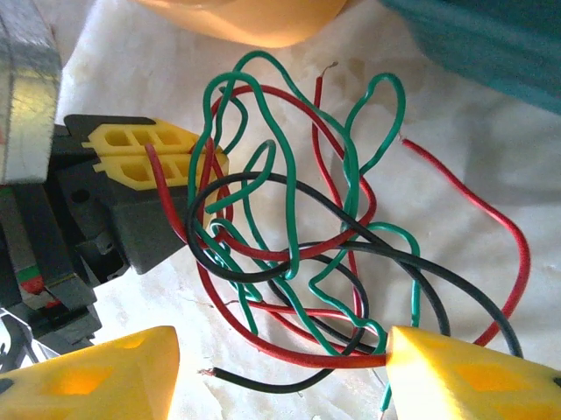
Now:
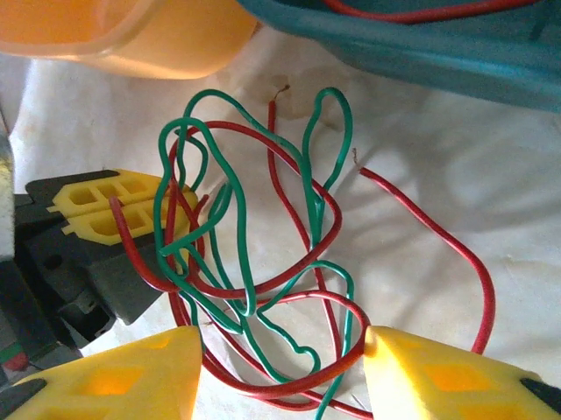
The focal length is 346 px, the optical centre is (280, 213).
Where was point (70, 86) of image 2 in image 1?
[133, 32]
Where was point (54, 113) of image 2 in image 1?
[112, 56]
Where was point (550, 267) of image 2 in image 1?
out of view
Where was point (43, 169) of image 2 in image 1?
[90, 110]
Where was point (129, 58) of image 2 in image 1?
[223, 15]
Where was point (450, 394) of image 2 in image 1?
on the gripper
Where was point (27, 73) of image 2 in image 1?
[89, 11]
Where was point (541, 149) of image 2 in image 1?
out of view
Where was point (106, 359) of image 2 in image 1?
on the gripper
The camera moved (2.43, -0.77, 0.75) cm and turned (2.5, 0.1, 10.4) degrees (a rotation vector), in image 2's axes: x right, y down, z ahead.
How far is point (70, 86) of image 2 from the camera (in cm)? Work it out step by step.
Match in image 1: (133, 32)
Lens distortion: small
Without the rotation = (133, 32) rotated by (-2.5, -0.1, -10.4) degrees = (107, 79)
Parallax in x = 107 − 70 = 37 px
Pixels from centre = 107 − 280 = -173 px
Depth = (focal length × move right − pixels from centre × move ahead) ÷ parallax = (346 × 2.43 − (-173) × 0.75) ÷ 37 = (840.78 − (-129.75)) ÷ 37 = 970.53 ÷ 37 = 26.2 cm
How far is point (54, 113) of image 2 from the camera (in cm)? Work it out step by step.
Match in image 1: (112, 56)
Lens distortion: small
Without the rotation = (112, 56) rotated by (-2.5, -0.1, -10.4) degrees = (90, 106)
Parallax in x = 90 − 54 = 36 px
Pixels from centre = 90 − 280 = -190 px
Depth = (focal length × move right − pixels from centre × move ahead) ÷ parallax = (346 × 2.43 − (-190) × 0.75) ÷ 36 = (840.78 − (-142.5)) ÷ 36 = 983.28 ÷ 36 = 27.3 cm
